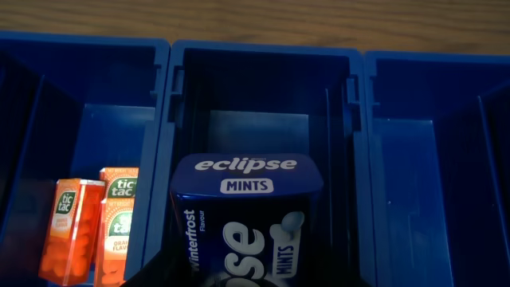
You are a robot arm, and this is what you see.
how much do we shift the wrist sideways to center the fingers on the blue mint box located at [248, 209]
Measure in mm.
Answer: 1 millimetre to the left.
